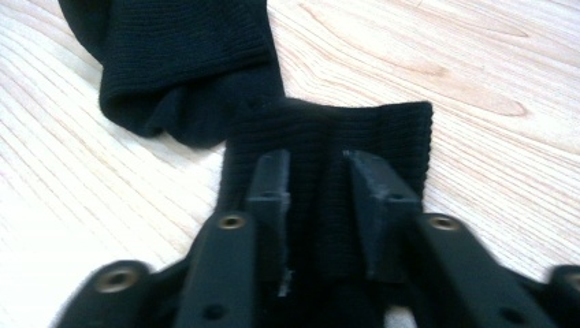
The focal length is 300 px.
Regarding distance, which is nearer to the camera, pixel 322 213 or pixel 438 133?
pixel 322 213

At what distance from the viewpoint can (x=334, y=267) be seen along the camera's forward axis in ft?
0.285

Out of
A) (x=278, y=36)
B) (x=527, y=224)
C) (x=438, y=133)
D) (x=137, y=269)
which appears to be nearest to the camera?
(x=137, y=269)

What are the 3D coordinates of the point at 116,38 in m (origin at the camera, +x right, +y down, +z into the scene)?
(-0.077, -0.057, 0.133)

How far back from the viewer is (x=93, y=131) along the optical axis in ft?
0.440

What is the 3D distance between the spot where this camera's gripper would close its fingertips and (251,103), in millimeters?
40

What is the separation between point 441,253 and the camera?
0.196ft

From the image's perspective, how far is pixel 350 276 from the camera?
0.086m

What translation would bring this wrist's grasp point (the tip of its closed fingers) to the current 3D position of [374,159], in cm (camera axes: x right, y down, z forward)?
(1.9, -1.0, -1.6)

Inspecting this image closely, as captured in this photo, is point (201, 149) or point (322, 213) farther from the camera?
point (201, 149)

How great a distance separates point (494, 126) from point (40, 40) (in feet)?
0.804

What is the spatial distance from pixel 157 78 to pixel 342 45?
100 millimetres

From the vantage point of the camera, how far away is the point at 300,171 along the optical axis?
98 mm

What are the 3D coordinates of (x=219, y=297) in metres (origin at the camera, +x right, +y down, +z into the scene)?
(-0.012, 0.023, 0.051)

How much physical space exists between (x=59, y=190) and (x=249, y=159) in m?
0.081

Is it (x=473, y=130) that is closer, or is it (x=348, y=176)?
(x=348, y=176)

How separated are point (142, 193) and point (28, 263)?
43 millimetres

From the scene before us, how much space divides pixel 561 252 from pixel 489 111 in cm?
6.7

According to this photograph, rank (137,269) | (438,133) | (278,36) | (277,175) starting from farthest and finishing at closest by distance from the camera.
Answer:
(278,36) → (438,133) → (277,175) → (137,269)

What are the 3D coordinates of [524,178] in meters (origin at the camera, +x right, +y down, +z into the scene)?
(0.097, 0.006, 0.121)

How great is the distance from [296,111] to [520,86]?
125 mm

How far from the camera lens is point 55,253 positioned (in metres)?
0.105

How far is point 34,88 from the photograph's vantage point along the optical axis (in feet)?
0.488

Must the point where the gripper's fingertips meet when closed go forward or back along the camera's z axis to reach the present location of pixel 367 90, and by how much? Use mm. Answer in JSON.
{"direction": "forward", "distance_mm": 35}

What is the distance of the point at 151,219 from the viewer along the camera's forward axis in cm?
11.2

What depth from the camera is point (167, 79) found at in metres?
0.123

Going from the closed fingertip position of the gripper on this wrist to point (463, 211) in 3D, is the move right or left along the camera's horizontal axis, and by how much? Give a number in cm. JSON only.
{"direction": "right", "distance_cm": 5.8}
